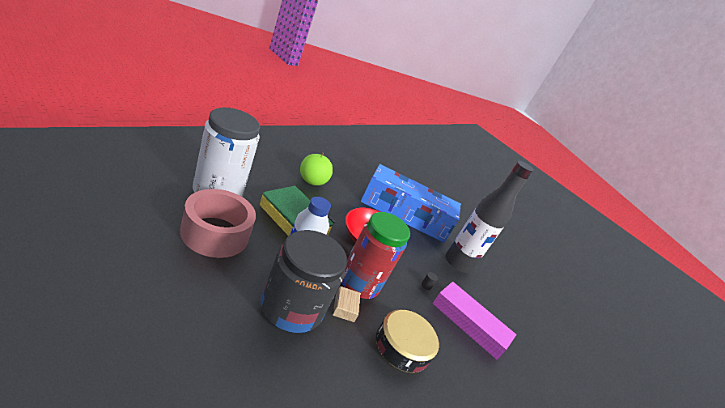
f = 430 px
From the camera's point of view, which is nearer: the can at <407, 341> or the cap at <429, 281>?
can

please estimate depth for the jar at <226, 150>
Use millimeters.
639

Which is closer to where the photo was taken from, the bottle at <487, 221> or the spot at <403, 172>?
bottle at <487, 221>

